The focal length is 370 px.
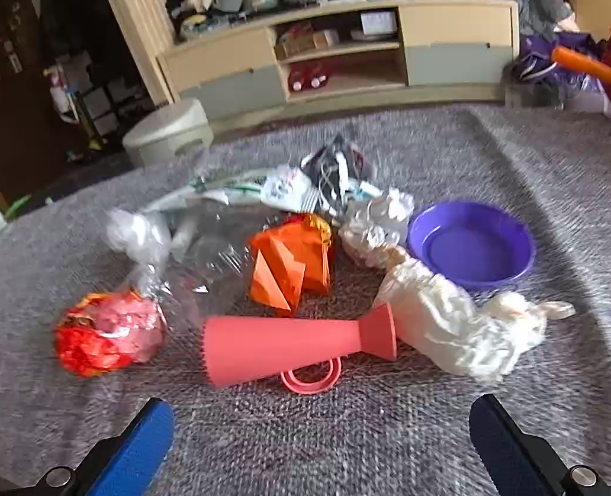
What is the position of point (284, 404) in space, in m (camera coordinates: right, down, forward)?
(-0.010, 0.074, 0.162)

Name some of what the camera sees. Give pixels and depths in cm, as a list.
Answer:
- pink horn (287, 342): 16.1 cm

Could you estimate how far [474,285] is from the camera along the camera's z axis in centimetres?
18.0

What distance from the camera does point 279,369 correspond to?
162 millimetres

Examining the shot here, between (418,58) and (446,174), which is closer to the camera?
(446,174)

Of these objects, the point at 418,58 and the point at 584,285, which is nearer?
the point at 584,285

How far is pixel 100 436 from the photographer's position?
165 millimetres

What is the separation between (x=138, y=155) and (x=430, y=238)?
1.531 ft

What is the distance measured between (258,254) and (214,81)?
1.458 meters

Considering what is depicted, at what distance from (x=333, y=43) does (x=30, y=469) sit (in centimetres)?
162.5

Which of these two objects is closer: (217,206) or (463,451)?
(463,451)

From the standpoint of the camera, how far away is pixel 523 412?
129mm

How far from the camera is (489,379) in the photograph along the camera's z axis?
131 millimetres

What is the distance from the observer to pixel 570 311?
15.2 cm

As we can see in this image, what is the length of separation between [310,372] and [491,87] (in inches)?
60.09

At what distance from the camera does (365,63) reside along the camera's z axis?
1510 mm

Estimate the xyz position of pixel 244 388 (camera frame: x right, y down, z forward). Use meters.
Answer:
(-0.032, 0.071, 0.174)

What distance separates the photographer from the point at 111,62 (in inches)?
63.90
